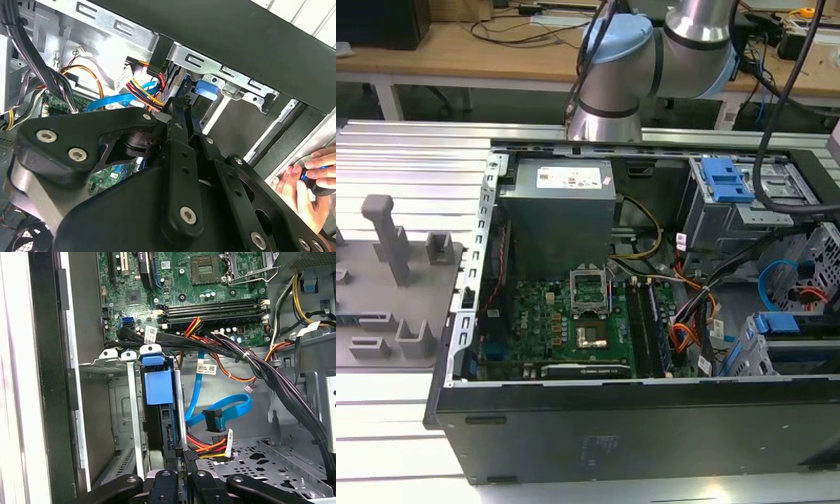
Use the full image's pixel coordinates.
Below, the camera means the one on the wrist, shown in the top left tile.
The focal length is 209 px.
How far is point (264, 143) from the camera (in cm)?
16.6
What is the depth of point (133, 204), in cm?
6.6
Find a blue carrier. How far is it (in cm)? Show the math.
Location: (207, 86)
Endpoints: (195, 85), (217, 94)
Span in pixels = √((217 − 195)² + (94 − 85)²) = 24 px
Actual span ≈ 1.7 cm
Distance = focal length × actual span / span in pixels = 209 × 1.7 / 24 = 14.8 cm
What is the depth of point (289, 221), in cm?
8.6
